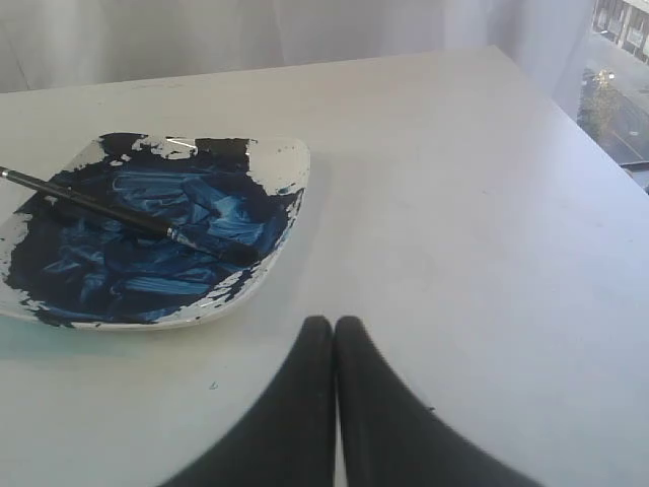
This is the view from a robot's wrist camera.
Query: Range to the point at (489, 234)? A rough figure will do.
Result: 37 cm
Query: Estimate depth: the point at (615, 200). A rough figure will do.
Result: 39 cm
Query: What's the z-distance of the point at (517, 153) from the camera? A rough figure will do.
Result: 46 cm
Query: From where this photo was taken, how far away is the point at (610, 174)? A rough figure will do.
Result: 42 cm
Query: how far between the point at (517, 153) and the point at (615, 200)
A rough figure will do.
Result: 10 cm
